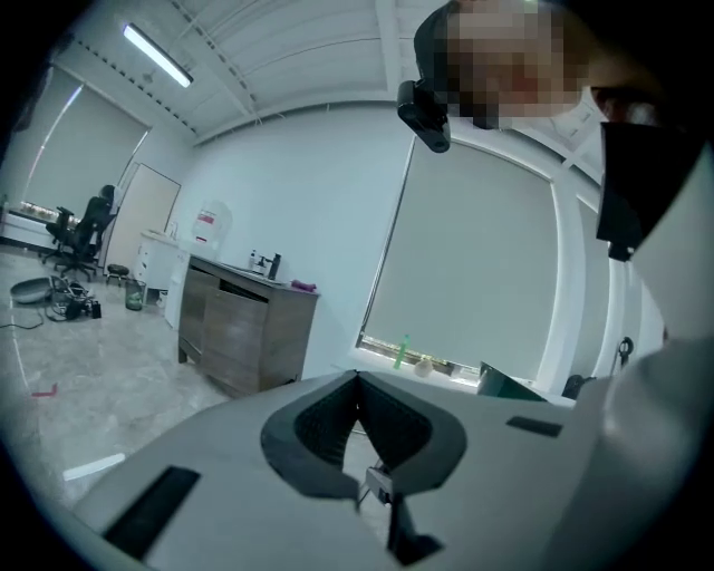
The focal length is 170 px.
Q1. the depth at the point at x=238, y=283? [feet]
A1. The camera is 2.4 ft from the point at x=238, y=283.

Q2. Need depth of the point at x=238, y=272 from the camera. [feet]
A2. Roughly 2.4 ft.

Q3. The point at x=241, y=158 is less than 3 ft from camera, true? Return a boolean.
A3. False

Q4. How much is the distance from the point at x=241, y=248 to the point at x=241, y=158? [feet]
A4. 4.4 ft or so.

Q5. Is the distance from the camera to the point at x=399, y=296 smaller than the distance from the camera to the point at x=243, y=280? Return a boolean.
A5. False

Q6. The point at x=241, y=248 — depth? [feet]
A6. It's 4.5 ft away.

